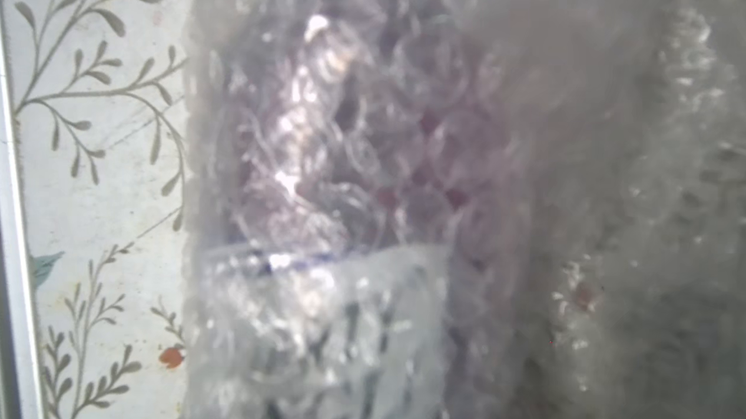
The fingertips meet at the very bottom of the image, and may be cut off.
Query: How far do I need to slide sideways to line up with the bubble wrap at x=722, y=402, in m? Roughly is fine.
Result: 0.09 m to the right to line up with the bubble wrap at x=722, y=402.
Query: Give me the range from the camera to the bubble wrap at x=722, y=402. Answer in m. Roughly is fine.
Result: 0.10 m, roughly.
